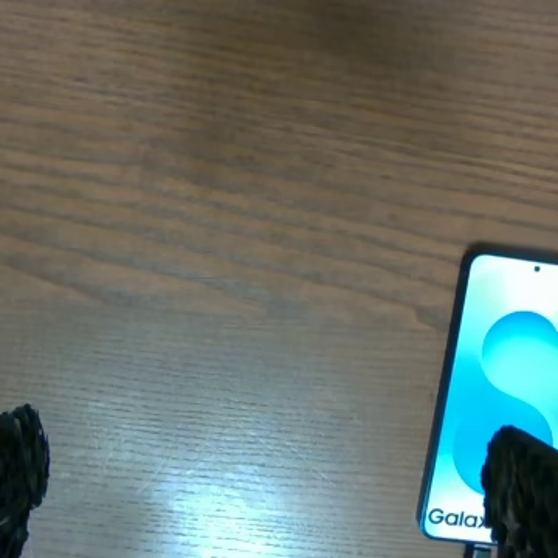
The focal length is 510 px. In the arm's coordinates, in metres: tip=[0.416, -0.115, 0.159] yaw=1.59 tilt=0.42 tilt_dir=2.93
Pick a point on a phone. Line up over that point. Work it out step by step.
Phone: pixel (529, 293)
Going straight down, the gripper lands at: (231, 328)
Offset right in the image: about 0.153 m
Offset up in the image: about 0.019 m
Image right, in the arm's axes = (cos(yaw), sin(yaw)) = (cos(1.59), sin(1.59)) = (-0.019, 1.000)
Image up, in the arm's axes = (-sin(yaw), cos(yaw)) = (-1.000, -0.019)
Move = offset right * image right + offset up * image up = 0.153 * (-0.019, 1.000) + 0.019 * (-1.000, -0.019) = (-0.022, 0.153) m
Goal = tip + move = (0.416, -0.115) + (-0.022, 0.153) = (0.394, 0.038) m
Length of the move = sqrt((-0.022)^2 + 0.153^2) = 0.155 m
Lined up before moving (within 0.02 m)? 0.155 >= 0.02, so no
